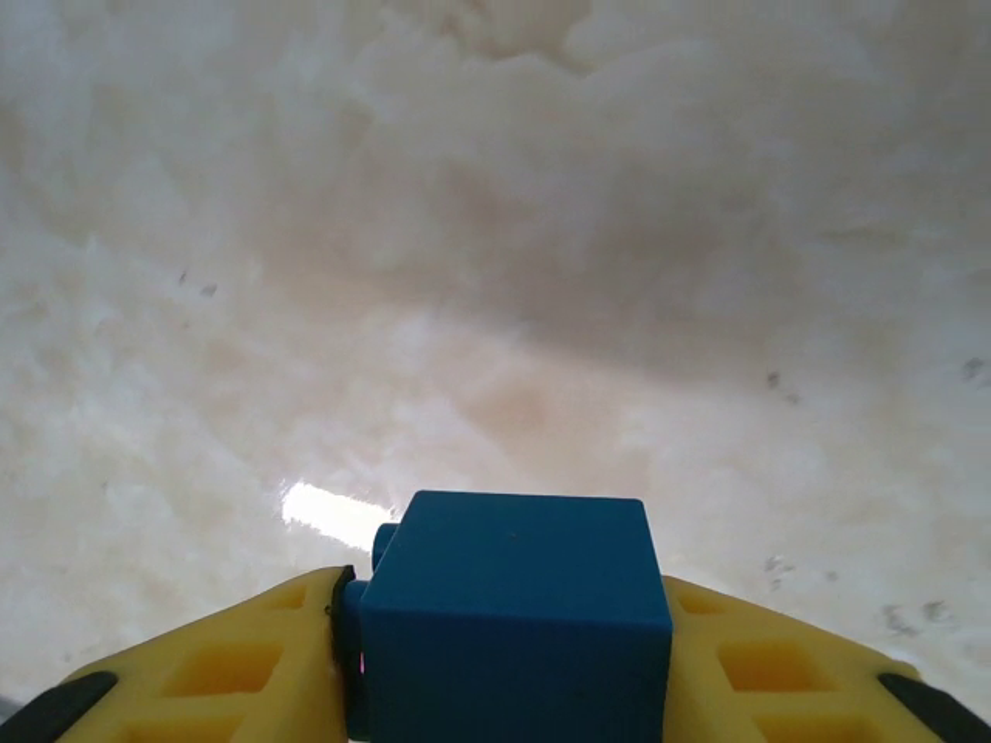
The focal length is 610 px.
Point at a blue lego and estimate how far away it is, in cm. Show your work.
Location: (511, 612)
Edges: (352, 616), (671, 616)
Apparent size = 671 - 352 = 319 px
Physical size ≈ 3.8 cm
Depth = focal length · physical size / apparent size = 610 · 3.8 / 319 = 7.3 cm
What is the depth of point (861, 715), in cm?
5.6
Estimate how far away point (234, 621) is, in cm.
7.3
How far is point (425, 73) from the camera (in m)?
0.18
